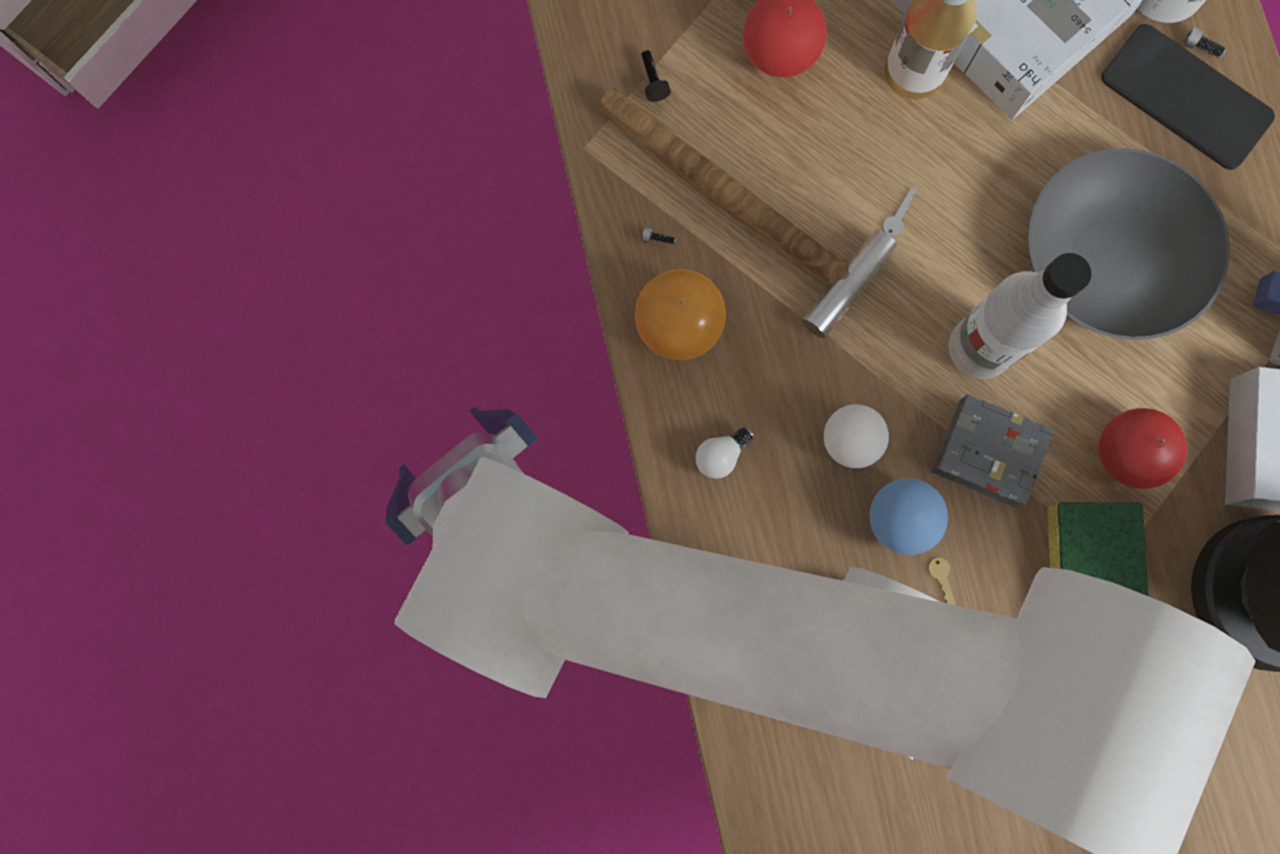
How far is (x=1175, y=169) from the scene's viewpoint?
1.051 meters

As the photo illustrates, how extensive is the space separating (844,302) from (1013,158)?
226 millimetres

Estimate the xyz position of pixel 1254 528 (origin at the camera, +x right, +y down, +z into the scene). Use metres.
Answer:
(0.534, 0.088, 1.000)

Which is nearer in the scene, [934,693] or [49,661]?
[934,693]

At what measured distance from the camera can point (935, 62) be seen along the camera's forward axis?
103.3 cm

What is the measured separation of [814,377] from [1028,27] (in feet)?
1.233

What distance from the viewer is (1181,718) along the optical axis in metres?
0.485

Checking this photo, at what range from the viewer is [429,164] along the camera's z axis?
195.4 cm

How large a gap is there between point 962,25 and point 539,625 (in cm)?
66.5

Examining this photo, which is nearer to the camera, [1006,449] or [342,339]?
[1006,449]

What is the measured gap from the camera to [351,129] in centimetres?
196.6

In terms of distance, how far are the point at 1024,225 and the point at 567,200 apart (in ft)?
3.291

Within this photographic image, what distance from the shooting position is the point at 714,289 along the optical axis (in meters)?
1.016

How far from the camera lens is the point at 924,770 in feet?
3.288

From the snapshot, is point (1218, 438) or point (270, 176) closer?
point (1218, 438)

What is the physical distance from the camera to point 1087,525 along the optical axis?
1004 millimetres

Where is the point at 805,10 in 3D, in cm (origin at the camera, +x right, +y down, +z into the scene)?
(15.1, -37.9, 104.8)

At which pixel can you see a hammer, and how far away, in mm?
[761, 216], 1062 mm

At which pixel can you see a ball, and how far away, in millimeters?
[908,516], 974 millimeters
